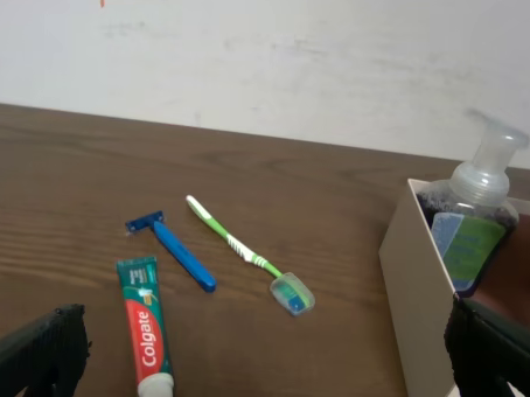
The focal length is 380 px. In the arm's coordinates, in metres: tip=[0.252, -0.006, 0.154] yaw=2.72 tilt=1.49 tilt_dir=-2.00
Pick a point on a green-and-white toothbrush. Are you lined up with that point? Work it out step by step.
Green-and-white toothbrush: pixel (292, 292)
Going straight down, the gripper lands: below the picture
Offset right in the picture: about 0.053 m
Offset up in the picture: about 0.164 m
Picture right, in the arm's axes = (cos(yaw), sin(yaw)) = (cos(2.72), sin(2.72)) = (-0.912, 0.409)
Picture up, in the arm's axes = (-sin(yaw), cos(yaw)) = (-0.409, -0.912)
Move = offset right * picture right + offset up * picture up = 0.053 * (-0.912, 0.409) + 0.164 * (-0.409, -0.912) = (-0.115, -0.128) m
Target = tip + move = (0.252, -0.006) + (-0.115, -0.128) = (0.137, -0.134) m
Distance to move = sqrt((-0.115)^2 + (-0.128)^2) = 0.172 m
Lined up (within 0.02 m)? 0.172 >= 0.02, so no
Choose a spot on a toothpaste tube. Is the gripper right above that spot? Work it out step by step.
Toothpaste tube: pixel (136, 270)
Going straight down, the gripper lands: below the picture
Offset right in the picture: about -0.079 m
Offset up in the picture: about 0.173 m
Picture right, in the arm's axes = (cos(yaw), sin(yaw)) = (cos(2.72), sin(2.72)) = (-0.912, 0.409)
Picture up, in the arm's axes = (-sin(yaw), cos(yaw)) = (-0.409, -0.912)
Move = offset right * picture right + offset up * picture up = -0.079 * (-0.912, 0.409) + 0.173 * (-0.409, -0.912) = (0.001, -0.190) m
Target = tip + move = (0.252, -0.006) + (0.001, -0.190) = (0.253, -0.196) m
Distance to move = sqrt(0.001^2 + (-0.190)^2) = 0.190 m
Lined up (within 0.02 m)? 0.190 >= 0.02, so no
